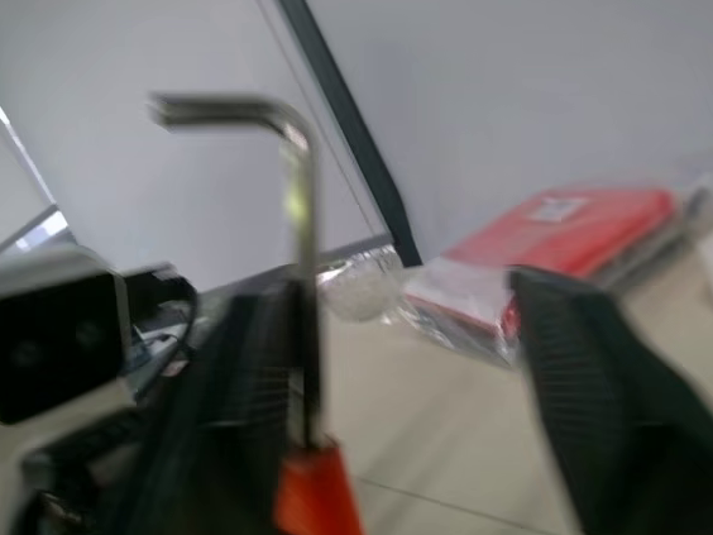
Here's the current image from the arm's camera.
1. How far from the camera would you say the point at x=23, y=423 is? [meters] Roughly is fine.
~0.14 meters.
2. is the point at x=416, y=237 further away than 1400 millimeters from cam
No.
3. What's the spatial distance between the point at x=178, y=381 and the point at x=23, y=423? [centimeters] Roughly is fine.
~11 centimeters.
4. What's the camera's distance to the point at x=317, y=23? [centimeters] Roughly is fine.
~98 centimeters.
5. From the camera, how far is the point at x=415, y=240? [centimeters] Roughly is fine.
~105 centimeters.
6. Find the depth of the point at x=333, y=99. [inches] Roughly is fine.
~41 inches.
